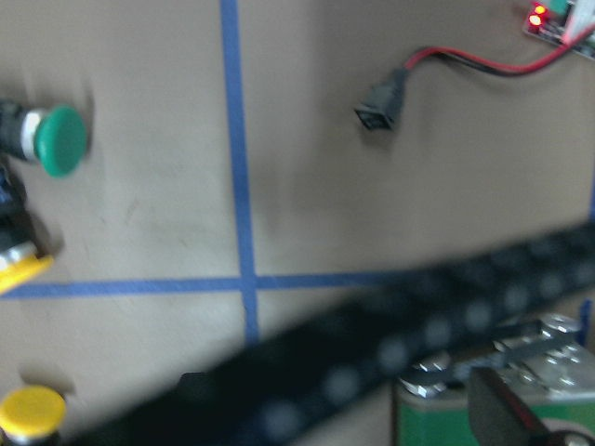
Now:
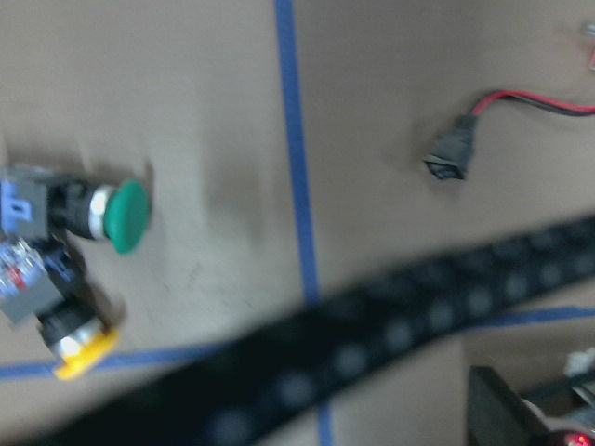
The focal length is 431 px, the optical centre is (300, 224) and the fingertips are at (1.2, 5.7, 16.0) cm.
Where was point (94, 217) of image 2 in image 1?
[26, 137]
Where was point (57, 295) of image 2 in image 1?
out of view
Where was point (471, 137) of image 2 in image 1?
[402, 89]
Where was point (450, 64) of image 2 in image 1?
[385, 18]
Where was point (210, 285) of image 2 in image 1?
[146, 222]
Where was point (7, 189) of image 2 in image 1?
out of view
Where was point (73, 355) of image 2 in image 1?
[2, 270]
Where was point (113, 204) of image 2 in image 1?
[44, 126]
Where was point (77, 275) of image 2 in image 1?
[15, 200]
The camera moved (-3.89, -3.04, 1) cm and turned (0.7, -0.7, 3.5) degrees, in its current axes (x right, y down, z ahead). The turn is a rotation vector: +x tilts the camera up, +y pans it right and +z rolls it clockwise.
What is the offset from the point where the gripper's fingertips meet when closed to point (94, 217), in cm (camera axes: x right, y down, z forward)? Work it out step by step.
Match in image 1: (26, 137)
Lens distortion: small
Without the rotation = (26, 137) rotated by (-0.7, 0.7, -3.5) degrees = (29, 160)
Parallax in x = 29 − 94 = -65 px
Pixels from centre = 29 − 300 = -271 px
Depth = (focal length × move right − pixels from centre × move ahead) ÷ parallax = (431 × (-3.89) − (-271) × 1) ÷ (-65) = (-1676.59 − (-271)) ÷ (-65) = -1405.59 ÷ (-65) = 21.6 cm
Right of the camera = (x − centre x) × depth ÷ focal length = (94 − 300) × 21.6 ÷ 431 = -10.3 cm
Down from the camera = (y − centre y) × depth ÷ focal length = (217 − 224) × 21.6 ÷ 431 = -0.4 cm
From the fingertips = (right, down, depth) − fingertips = (-10.3, -0.4, 21.6) − (1.2, 5.7, 16.0) = (-11.5, -6.1, 5.6) cm
Between the fingers? no
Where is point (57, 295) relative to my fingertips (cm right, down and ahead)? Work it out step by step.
Match in image 1: out of view, so can't triangulate
Depth by eye ≈ 23.2 cm
Right of the camera = (x − centre x) × depth ÷ focal length = (57 − 300) × 23.2 ÷ 431 = -13.1 cm
Down from the camera = (y − centre y) × depth ÷ focal length = (295 − 224) × 23.2 ÷ 431 = 3.8 cm
From the fingertips = (right, down, depth) − fingertips = (-13.1, 3.8, 23.2) − (1.2, 5.7, 16.0) = (-14.3, -1.9, 7.2) cm
Between the fingers? no
